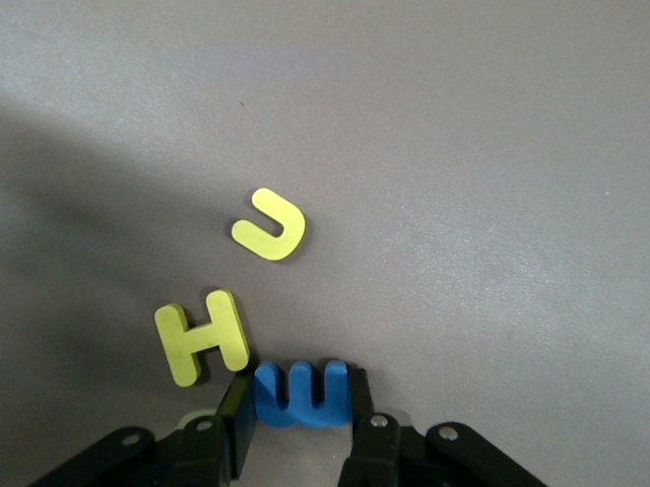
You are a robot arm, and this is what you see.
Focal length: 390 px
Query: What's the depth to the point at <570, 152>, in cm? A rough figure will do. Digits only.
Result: 16
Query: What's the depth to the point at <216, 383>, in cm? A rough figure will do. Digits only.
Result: 16
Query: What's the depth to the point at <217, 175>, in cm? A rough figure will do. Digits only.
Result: 16
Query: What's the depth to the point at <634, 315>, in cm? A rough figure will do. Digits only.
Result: 16
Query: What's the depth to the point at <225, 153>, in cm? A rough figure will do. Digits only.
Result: 16
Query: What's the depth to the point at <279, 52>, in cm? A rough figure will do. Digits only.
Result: 16
